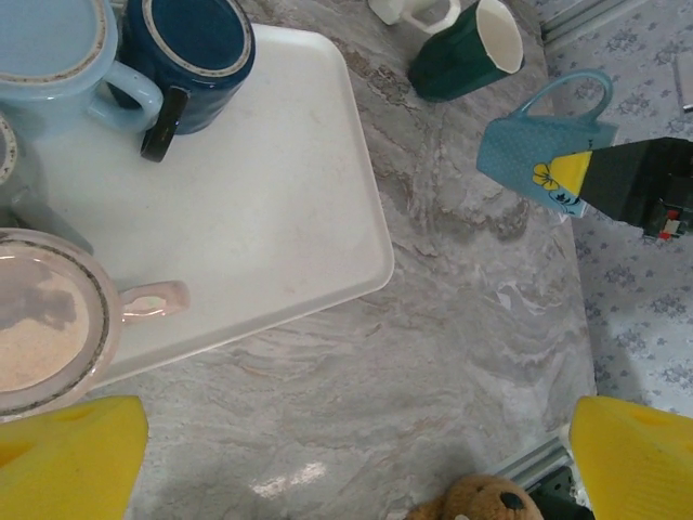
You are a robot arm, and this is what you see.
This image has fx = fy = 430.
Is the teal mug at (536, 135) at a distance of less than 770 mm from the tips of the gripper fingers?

yes

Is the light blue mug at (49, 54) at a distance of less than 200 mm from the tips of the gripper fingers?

no

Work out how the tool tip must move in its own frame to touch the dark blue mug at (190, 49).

108 mm left, 78 mm up, 232 mm forward

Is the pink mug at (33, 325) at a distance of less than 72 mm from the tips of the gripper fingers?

no

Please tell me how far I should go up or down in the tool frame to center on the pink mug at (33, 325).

30 mm down

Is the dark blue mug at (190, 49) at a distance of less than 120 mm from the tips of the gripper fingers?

no

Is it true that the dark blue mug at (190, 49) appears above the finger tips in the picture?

yes

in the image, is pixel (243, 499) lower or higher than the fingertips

lower

